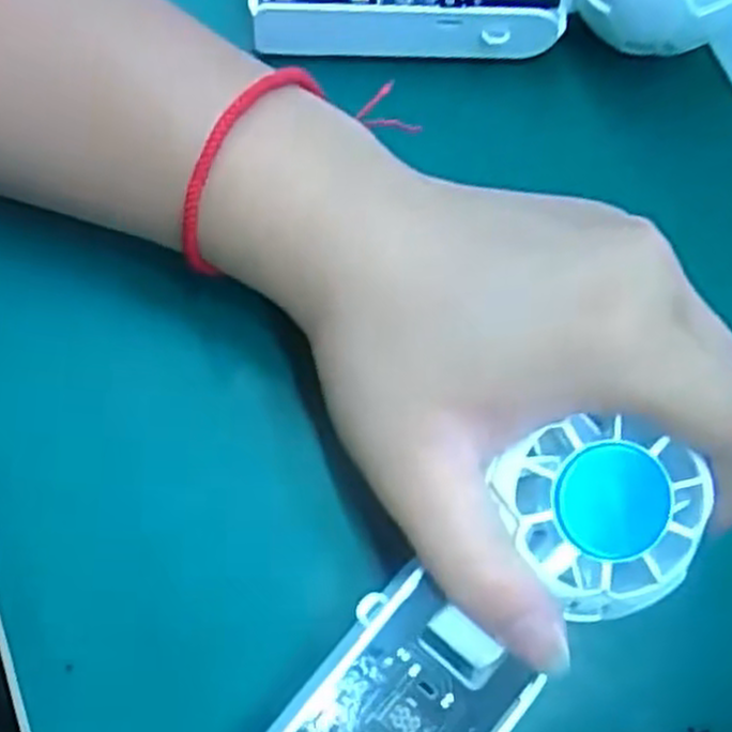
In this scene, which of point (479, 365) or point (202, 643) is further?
point (202, 643)

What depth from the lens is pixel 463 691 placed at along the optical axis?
0.710 feet

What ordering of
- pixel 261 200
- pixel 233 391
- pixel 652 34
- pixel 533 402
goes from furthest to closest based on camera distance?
pixel 652 34 > pixel 233 391 > pixel 261 200 > pixel 533 402

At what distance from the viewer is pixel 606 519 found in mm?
208

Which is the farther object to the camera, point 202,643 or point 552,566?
point 202,643

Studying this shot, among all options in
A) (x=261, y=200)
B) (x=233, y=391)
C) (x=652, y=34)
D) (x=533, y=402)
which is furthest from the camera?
(x=652, y=34)

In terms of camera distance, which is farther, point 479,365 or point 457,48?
point 457,48

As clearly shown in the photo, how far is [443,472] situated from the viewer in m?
0.20

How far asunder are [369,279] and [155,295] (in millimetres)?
84

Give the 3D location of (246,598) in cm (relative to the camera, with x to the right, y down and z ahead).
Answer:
(-3.6, 7.1, 24.9)

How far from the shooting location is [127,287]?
0.27 m

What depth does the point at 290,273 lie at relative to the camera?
0.23 metres

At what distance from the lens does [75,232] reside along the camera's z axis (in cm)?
26.9

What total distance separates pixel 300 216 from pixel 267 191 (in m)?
0.01

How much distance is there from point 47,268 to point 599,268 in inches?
6.95

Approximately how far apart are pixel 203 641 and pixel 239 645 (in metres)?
0.01

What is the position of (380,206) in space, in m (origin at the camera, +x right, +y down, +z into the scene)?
(0.003, -0.042, 0.229)

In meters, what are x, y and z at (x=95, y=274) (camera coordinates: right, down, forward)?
(-0.089, -0.030, 0.272)

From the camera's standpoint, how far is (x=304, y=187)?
0.23 m

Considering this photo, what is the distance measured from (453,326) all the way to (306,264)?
4.5 centimetres

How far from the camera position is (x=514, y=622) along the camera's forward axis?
0.20m

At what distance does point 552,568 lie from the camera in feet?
0.68

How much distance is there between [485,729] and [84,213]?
0.19 metres
